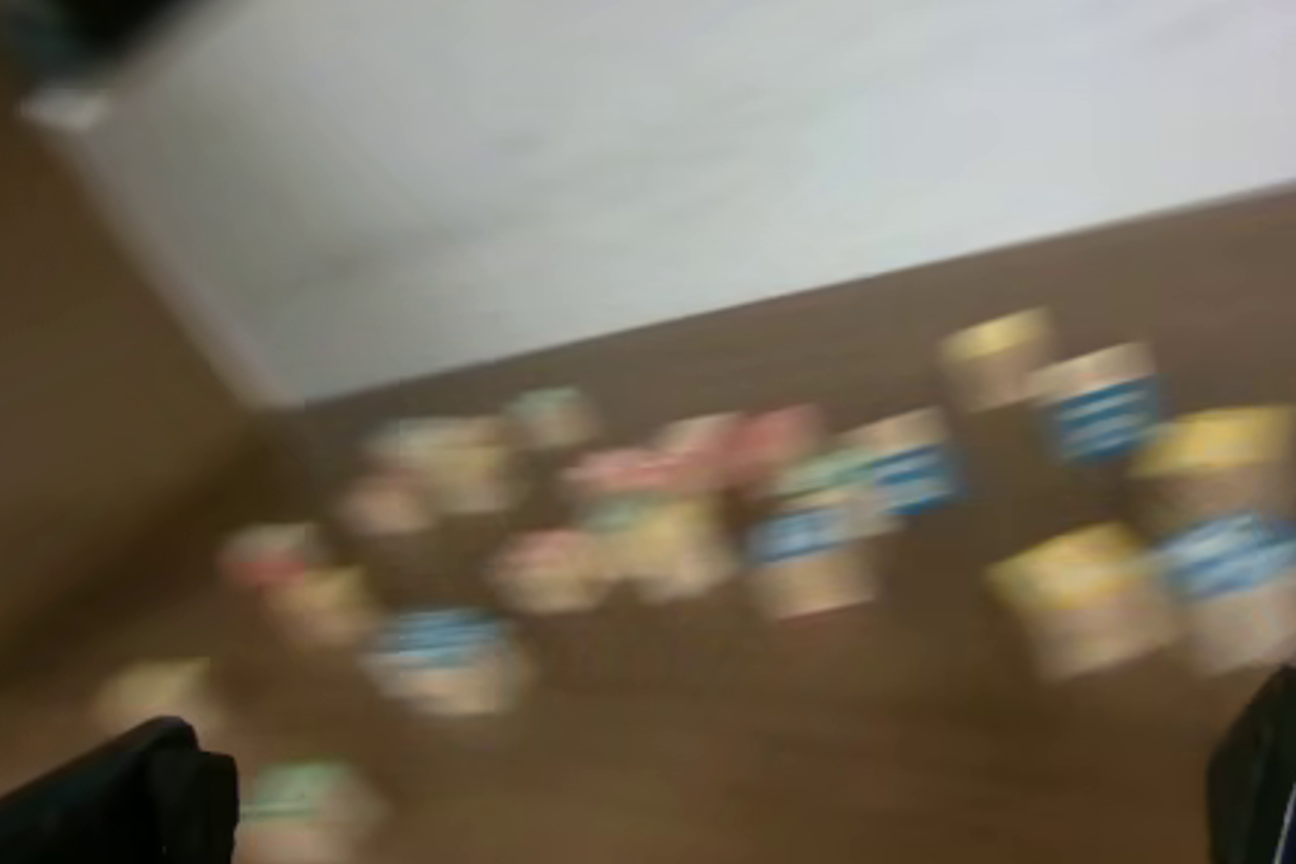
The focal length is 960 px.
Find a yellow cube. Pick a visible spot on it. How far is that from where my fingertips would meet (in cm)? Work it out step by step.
Where the fingertips would meet: at (673, 781), depth ≈ 9.5 cm
Yellow cube: at (1081, 590), depth ≈ 30.4 cm
Forward = object depth - fingertip depth = 30.4 - 9.5 = 20.9 cm
Right of the fingertips ≈ 12.9 cm
Down from the fingertips ≈ 1.7 cm
Straight-line distance = √(forward² + right² + down²) = √(20.9² + 12.9² + 1.7²) = 24.6 cm
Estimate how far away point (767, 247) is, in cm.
71.0
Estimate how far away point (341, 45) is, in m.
0.772
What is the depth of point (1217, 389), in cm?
41.0
